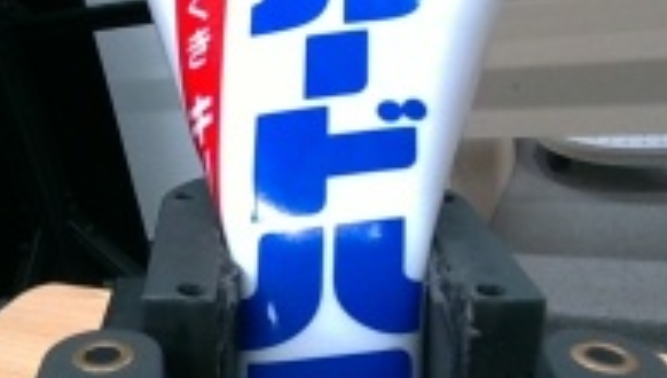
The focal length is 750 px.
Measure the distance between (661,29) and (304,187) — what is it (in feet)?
4.18

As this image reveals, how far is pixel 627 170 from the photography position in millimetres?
1862

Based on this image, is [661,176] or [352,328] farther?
[661,176]

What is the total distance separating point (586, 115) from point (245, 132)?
4.370 feet

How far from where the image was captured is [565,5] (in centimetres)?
126.1

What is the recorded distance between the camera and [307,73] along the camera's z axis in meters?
0.08

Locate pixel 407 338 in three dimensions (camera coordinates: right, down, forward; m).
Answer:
(0.008, 0.017, 0.084)

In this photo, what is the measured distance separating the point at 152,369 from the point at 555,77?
1.33 meters

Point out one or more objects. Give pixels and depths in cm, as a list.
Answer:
- tube (324, 207): 8.4 cm

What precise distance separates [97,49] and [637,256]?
3.651 feet

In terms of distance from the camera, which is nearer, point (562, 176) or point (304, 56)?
point (304, 56)

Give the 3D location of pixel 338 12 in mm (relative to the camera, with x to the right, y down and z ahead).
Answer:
(0, -20, 85)

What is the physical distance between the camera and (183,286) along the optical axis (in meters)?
0.07

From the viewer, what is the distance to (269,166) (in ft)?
0.27

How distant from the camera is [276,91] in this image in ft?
0.28

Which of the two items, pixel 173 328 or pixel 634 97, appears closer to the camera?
pixel 173 328

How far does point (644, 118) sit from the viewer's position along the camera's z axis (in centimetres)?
130.3

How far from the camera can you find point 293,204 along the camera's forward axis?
0.273 ft
